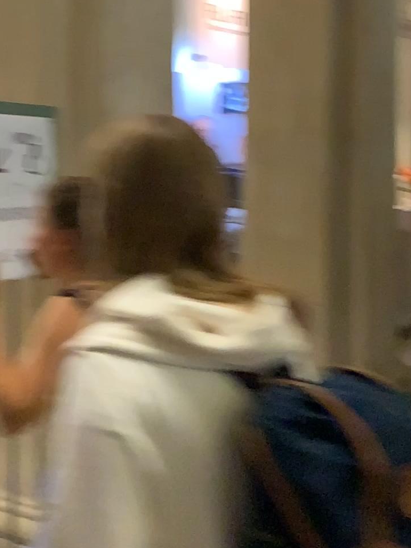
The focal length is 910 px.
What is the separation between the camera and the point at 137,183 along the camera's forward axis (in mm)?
1158

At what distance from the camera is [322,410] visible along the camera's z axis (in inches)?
41.0

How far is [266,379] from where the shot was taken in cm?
108

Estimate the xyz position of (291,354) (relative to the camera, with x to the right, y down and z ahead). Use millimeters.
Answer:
(100, 93, 1080)

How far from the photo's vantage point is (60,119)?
350 centimetres

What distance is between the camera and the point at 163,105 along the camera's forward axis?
383 cm

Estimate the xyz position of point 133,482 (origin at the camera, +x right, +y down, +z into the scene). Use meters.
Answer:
(-0.08, 0.23, 1.04)

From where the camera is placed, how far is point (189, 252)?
1.18 meters

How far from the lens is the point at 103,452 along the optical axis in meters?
1.04

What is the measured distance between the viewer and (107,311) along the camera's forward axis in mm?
1133

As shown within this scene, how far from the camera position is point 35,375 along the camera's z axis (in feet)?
6.15

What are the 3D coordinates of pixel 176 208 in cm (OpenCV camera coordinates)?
(-4, -8, 116)
